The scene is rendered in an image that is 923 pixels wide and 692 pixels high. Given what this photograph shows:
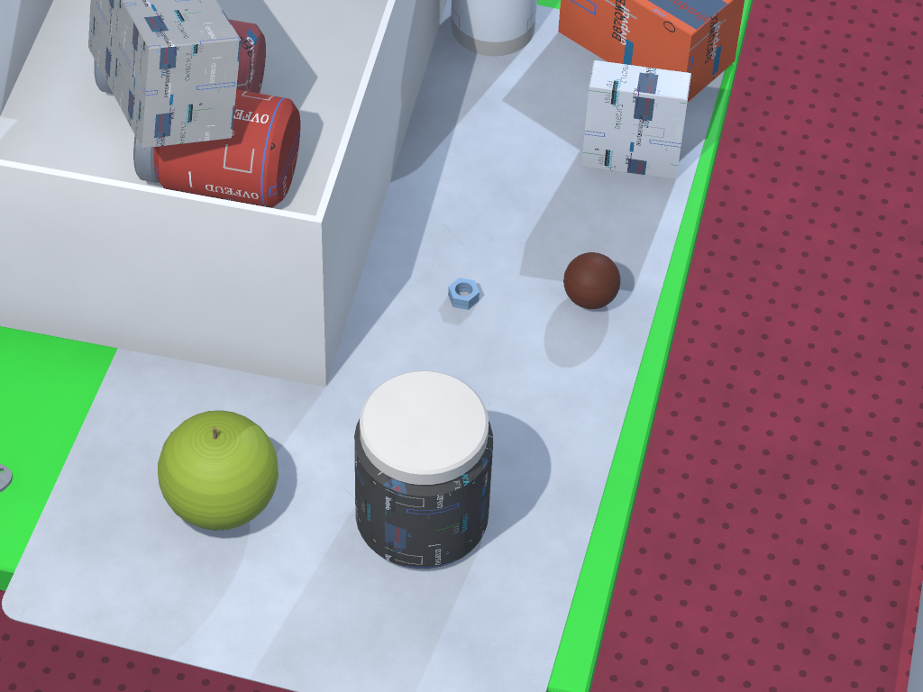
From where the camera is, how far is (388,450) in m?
1.486

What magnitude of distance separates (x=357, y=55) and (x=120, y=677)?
0.698 metres

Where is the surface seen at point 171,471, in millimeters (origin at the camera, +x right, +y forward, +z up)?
(-183, 1534, -80)

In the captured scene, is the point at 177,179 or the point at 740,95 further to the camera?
the point at 740,95

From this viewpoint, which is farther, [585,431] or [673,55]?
[673,55]

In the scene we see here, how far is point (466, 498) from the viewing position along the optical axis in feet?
4.951

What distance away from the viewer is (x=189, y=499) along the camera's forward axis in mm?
1530

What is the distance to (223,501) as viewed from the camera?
1.528m

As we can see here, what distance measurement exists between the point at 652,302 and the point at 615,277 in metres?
0.043

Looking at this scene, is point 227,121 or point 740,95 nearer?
point 227,121

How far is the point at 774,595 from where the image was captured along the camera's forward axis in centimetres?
231.0

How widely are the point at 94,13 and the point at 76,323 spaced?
0.730 feet

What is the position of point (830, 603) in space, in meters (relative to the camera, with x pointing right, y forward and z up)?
(0.351, 2.306, -0.245)

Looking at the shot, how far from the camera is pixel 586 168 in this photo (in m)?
1.782

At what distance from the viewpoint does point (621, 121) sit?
1.738m

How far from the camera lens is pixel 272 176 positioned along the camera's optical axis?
5.559ft

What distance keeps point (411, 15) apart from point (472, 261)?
0.592 feet
